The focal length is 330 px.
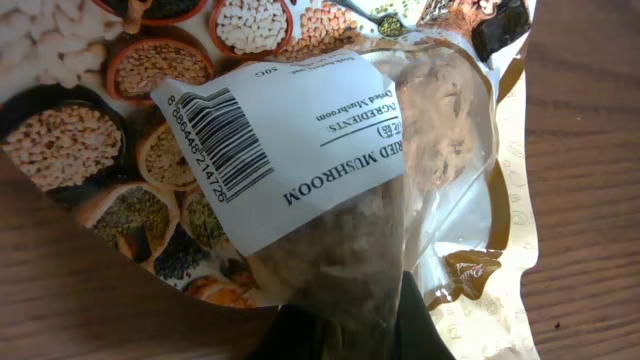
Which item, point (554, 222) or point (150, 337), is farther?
point (554, 222)

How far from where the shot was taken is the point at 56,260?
0.100m

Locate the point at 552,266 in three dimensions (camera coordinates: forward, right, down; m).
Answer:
(0.140, 0.101, 0.038)

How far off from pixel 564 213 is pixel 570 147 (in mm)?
30

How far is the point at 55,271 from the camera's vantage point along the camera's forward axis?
0.100 meters

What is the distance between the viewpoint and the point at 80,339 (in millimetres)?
101

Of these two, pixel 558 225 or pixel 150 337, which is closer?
pixel 150 337

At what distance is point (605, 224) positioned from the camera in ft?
0.482

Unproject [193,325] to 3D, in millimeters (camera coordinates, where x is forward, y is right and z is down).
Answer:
(108, -43, 49)

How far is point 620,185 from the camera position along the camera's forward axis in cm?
14.9

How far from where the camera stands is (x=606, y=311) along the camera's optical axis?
146 millimetres

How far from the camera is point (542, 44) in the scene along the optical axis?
14.2cm

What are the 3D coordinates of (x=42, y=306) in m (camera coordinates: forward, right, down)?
(0.099, -0.086, 0.039)

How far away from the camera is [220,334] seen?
0.361ft

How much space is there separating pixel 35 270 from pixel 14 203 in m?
0.021

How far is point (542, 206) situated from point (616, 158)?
0.047 metres

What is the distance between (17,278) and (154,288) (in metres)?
0.039

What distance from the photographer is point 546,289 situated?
139 mm

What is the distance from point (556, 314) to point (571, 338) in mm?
14

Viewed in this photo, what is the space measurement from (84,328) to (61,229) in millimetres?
32

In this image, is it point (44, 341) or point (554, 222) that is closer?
point (44, 341)
